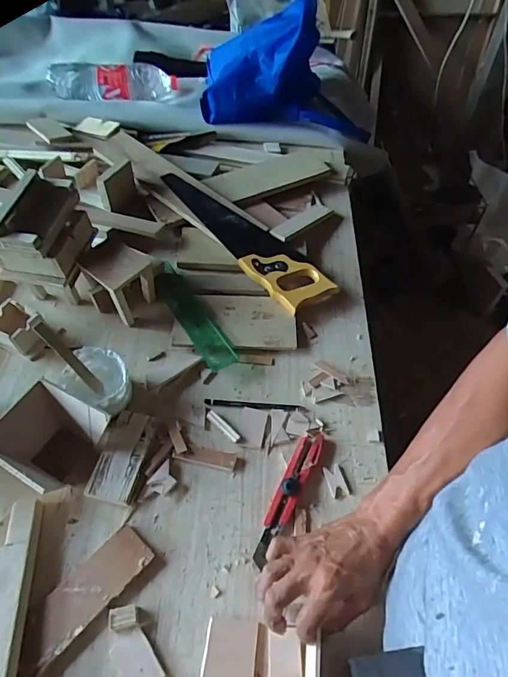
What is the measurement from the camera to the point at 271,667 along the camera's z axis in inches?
17.27

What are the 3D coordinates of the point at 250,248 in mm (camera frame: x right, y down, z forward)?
(-7, -158, 766)

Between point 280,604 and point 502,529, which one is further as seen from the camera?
point 280,604

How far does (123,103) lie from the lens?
3.631 ft

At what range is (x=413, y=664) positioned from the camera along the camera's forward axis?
31.2 cm

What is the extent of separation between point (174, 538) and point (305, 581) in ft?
0.573

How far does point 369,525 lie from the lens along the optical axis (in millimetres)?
441

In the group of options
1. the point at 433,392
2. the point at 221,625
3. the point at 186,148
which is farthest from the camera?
the point at 433,392

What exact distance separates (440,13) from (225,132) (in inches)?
70.43

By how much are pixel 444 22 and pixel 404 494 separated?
2.520m

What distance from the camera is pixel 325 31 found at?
4.465 feet

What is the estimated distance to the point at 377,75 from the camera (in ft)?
7.920

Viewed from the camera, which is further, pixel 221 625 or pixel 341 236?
pixel 341 236

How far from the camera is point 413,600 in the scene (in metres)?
0.329

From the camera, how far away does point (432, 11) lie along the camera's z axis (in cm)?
209.9

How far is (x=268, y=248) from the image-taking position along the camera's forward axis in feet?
2.528

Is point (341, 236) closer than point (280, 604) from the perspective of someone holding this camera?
No

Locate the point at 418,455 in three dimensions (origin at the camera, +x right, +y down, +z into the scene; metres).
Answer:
(0.161, 0.114, 0.427)

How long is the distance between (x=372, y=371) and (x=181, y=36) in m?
1.188

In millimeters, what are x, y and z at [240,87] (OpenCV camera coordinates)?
(-31, -571, 993)

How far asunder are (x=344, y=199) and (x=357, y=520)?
67.4 cm

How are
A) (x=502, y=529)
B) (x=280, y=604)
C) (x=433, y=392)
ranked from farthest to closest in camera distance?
1. (x=433, y=392)
2. (x=280, y=604)
3. (x=502, y=529)

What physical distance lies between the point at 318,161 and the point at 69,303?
0.617 meters
